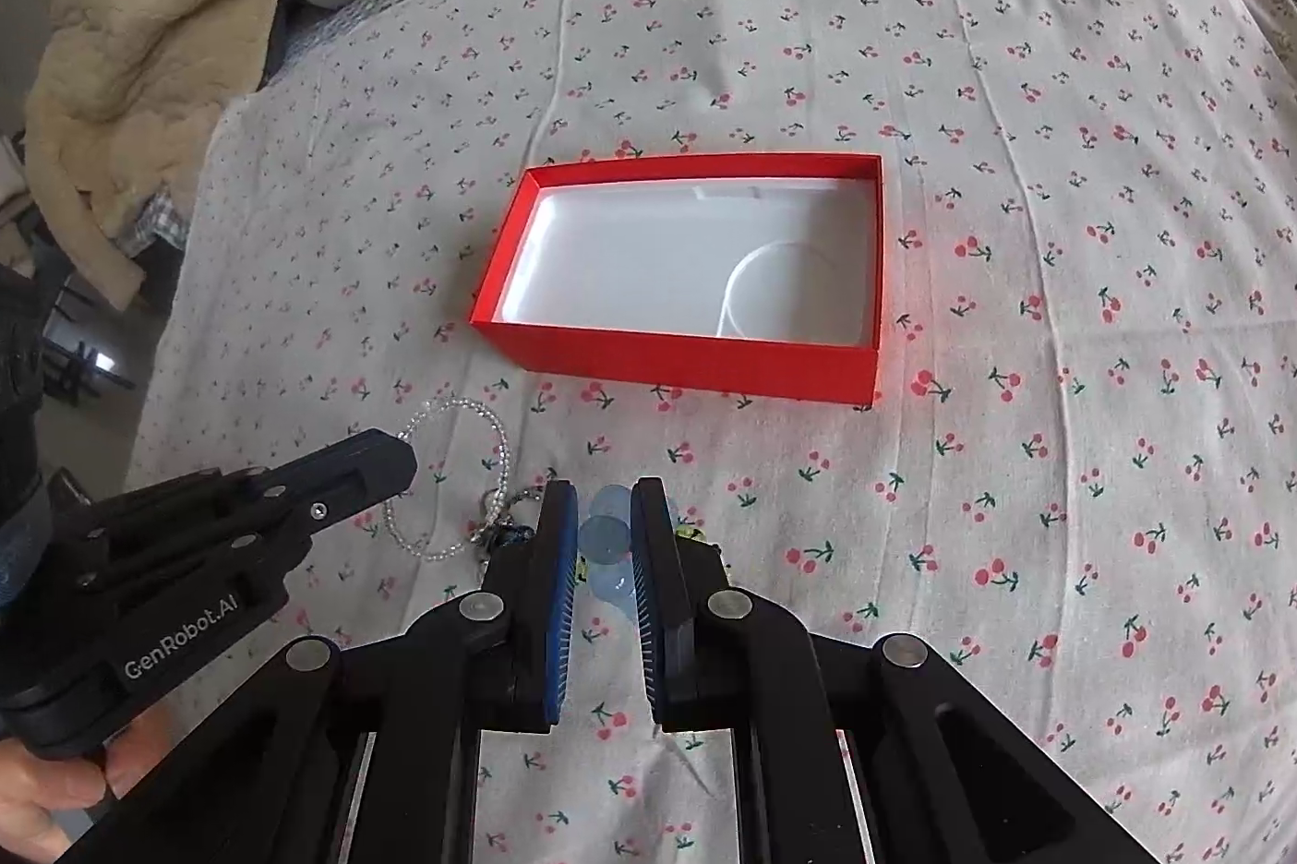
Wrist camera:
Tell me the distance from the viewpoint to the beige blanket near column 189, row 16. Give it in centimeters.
Relative to the camera, the beige blanket near column 189, row 16 sits at a depth of 61.6 centimeters.
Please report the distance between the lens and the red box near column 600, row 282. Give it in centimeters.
The red box near column 600, row 282 sits 26.4 centimeters from the camera.
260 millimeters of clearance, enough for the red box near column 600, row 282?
Yes
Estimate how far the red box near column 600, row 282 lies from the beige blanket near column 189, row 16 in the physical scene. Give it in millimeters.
Taking depth into account, the beige blanket near column 189, row 16 and the red box near column 600, row 282 are 916 millimeters apart.
